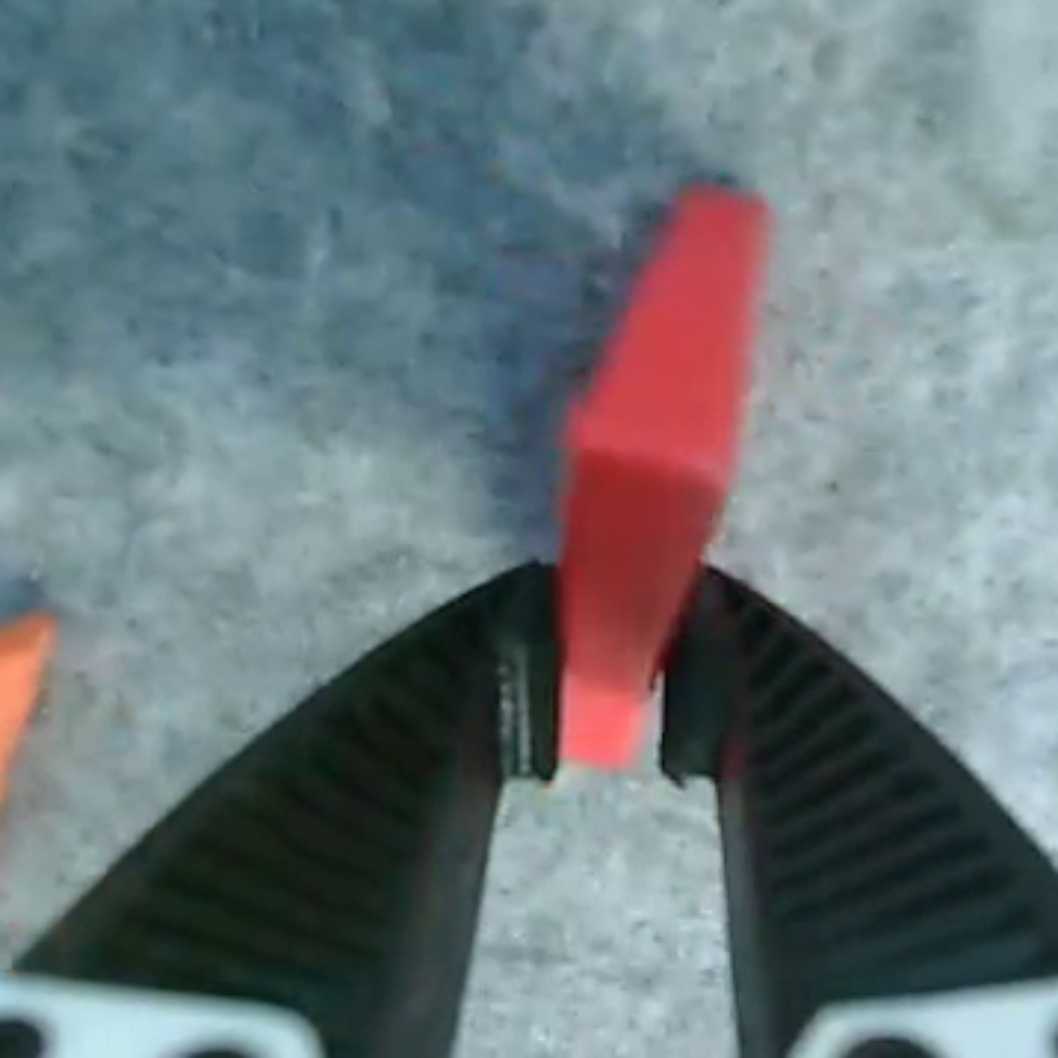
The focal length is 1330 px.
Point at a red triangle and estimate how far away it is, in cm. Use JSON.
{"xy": [657, 459], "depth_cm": 9.5}
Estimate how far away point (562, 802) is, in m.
0.157
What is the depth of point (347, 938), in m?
0.082
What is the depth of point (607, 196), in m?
0.130
